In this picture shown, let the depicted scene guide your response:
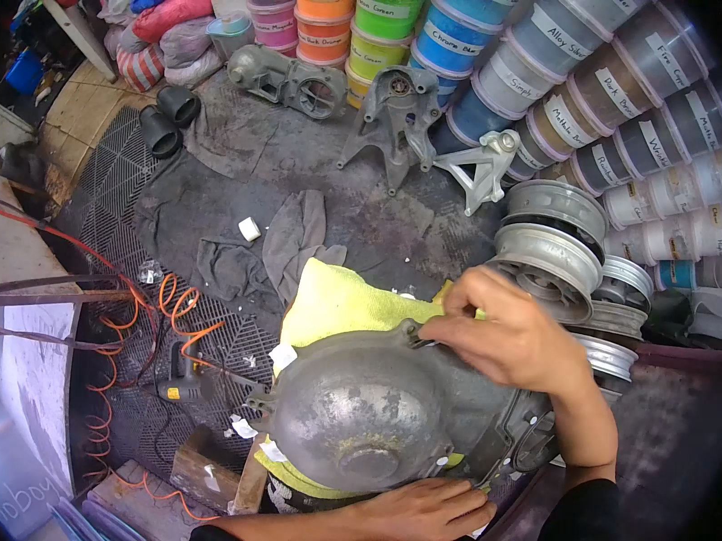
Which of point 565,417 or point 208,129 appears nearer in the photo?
point 565,417

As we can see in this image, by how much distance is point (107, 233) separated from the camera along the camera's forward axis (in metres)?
0.64

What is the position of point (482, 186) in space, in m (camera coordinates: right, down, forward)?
(0.339, -0.231, 0.695)

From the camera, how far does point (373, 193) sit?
0.78m

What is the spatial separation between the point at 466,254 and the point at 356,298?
2.104ft

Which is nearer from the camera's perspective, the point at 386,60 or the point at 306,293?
the point at 306,293

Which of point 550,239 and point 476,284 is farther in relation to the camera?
point 550,239

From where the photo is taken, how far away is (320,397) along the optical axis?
0.19 metres

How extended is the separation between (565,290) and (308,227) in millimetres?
719

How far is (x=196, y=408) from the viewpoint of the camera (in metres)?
0.66

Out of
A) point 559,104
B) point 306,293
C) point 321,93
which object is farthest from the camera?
point 321,93

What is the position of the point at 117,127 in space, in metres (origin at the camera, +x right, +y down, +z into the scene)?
(-0.946, -0.567, 0.656)

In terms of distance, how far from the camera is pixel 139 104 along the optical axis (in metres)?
0.67

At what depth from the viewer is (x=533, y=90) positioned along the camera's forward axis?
39.9 cm

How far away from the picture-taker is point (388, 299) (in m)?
0.28

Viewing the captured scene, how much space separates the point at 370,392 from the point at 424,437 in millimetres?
65

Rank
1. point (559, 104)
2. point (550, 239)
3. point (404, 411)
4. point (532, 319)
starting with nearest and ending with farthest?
point (532, 319)
point (404, 411)
point (559, 104)
point (550, 239)

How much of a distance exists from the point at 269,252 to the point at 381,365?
584 millimetres

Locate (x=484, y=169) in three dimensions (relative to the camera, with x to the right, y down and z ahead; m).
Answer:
(0.334, -0.267, 0.654)

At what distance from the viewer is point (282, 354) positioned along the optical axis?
0.722 feet

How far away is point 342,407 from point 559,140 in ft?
2.30

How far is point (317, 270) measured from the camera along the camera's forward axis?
25.8 centimetres

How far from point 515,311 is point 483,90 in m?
0.56
